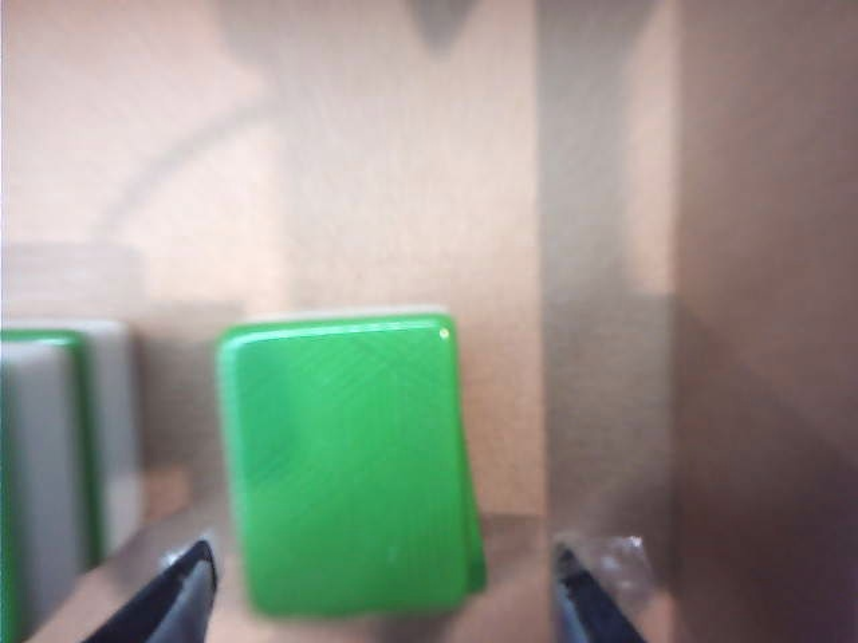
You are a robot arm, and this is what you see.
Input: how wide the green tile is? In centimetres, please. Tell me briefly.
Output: roughly 3.1 centimetres
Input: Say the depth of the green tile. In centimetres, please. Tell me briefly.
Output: It's about 7.9 centimetres away.
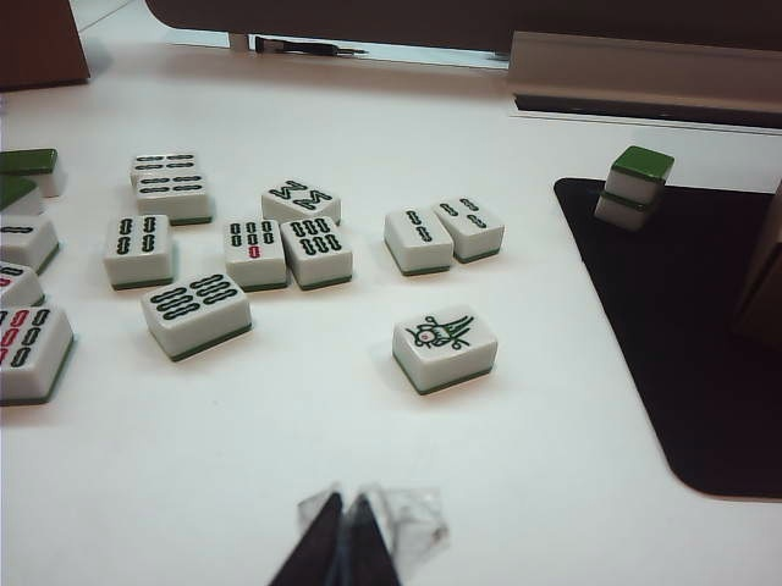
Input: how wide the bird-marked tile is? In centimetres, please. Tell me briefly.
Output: roughly 4.8 centimetres
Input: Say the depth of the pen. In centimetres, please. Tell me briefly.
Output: It's about 68.9 centimetres away.
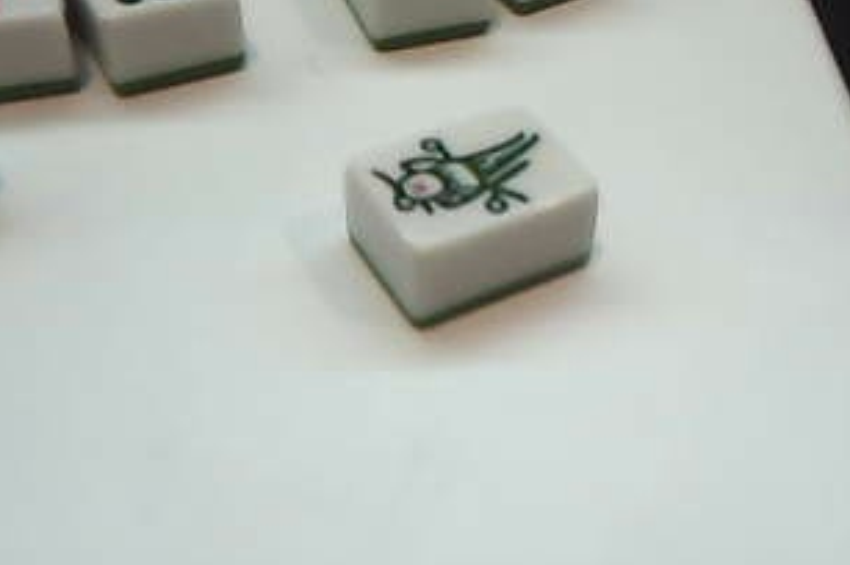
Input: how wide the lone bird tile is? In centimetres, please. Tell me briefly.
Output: roughly 4.8 centimetres
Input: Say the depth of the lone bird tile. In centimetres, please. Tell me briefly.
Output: It's about 24.4 centimetres away.
